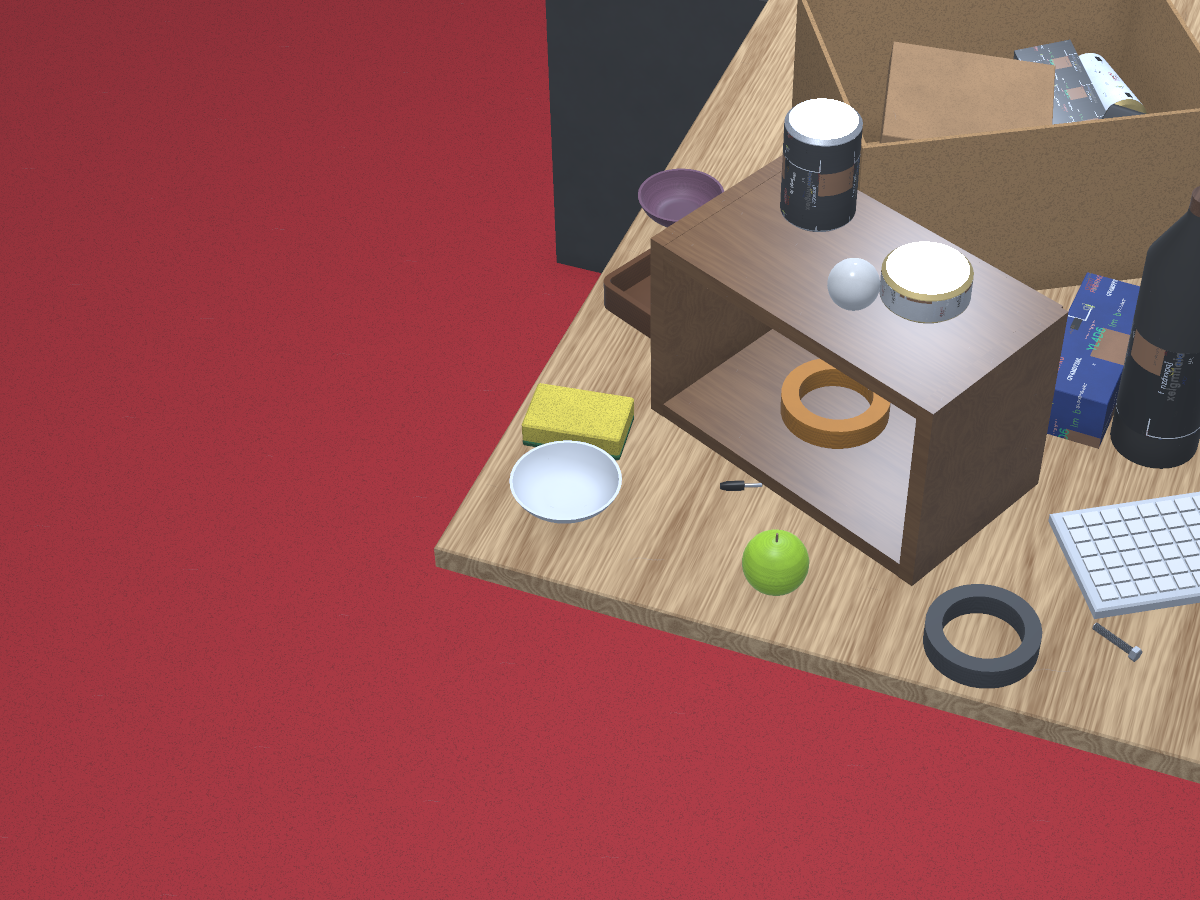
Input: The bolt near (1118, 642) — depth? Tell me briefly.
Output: About 1.97 metres.
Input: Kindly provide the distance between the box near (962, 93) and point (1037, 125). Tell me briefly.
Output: 0.09 metres
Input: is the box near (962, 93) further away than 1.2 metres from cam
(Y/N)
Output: Y
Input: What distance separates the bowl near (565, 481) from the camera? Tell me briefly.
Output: About 2.14 metres.
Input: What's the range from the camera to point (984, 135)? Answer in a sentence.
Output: That's 2.19 metres.
